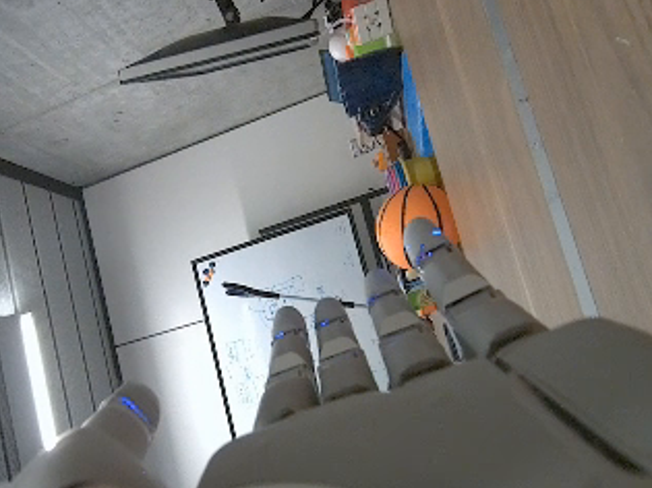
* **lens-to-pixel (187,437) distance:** 221 centimeters
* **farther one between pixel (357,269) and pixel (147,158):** pixel (147,158)
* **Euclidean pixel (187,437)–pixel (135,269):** 86 centimeters
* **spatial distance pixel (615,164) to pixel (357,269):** 179 centimeters
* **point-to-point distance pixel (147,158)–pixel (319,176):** 92 centimeters
